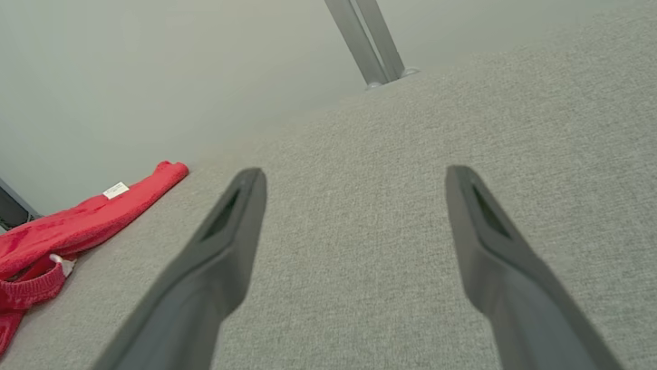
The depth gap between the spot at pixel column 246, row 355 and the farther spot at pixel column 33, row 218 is 933 millimetres.
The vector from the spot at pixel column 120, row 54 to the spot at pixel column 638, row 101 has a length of 873 millimetres.
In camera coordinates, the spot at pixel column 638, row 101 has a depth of 272 millimetres.
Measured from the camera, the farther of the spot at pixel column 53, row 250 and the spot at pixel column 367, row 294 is the spot at pixel column 53, row 250.
